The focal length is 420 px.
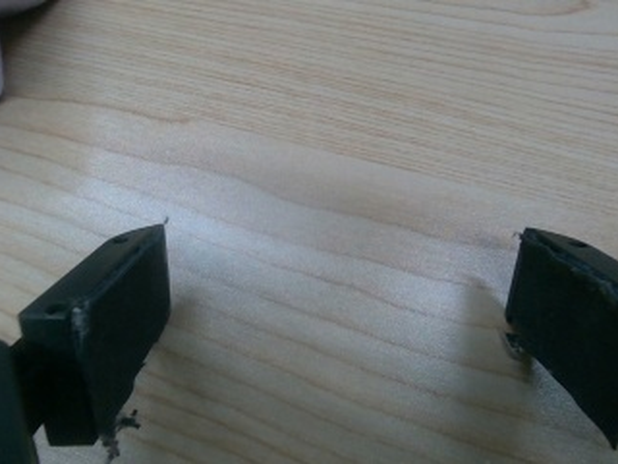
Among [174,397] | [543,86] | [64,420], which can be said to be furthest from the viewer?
[543,86]

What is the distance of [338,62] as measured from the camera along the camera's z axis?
14.2 cm

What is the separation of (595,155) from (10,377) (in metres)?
0.150

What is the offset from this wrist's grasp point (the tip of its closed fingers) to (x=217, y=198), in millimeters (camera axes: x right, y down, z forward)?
(-31, -16, 3)

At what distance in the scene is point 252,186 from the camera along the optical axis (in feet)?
0.387

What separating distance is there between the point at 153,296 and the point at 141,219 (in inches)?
1.48

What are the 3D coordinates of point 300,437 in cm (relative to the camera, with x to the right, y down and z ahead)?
(-0.2, 4.4, 8.9)

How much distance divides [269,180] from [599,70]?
0.119 m

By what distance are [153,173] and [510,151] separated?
105 mm

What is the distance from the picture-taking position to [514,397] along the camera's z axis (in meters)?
0.094

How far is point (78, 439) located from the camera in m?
0.063

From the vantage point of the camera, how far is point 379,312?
0.102m

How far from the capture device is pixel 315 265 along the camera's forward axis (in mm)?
107

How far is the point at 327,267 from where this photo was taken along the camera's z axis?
0.107m

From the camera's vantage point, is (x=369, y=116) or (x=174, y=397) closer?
(x=174, y=397)

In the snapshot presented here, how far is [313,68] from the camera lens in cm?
14.1

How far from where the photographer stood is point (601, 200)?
0.391ft

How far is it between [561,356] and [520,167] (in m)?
0.065

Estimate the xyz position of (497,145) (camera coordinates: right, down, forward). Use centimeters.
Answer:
(5.6, -2.6, 12.7)

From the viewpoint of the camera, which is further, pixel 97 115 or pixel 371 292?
pixel 97 115

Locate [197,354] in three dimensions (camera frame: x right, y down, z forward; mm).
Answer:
(-26, 28, 96)

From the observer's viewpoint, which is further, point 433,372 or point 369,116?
point 369,116

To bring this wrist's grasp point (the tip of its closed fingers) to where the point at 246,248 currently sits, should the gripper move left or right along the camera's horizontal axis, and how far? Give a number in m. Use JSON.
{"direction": "left", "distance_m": 0.022}

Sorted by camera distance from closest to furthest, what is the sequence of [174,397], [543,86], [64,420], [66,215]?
[64,420], [174,397], [66,215], [543,86]

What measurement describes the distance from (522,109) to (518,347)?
0.077m

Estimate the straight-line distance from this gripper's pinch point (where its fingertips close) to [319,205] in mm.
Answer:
14

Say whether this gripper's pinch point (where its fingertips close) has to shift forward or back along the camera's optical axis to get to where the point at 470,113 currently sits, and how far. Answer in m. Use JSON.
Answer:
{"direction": "forward", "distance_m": 0.020}
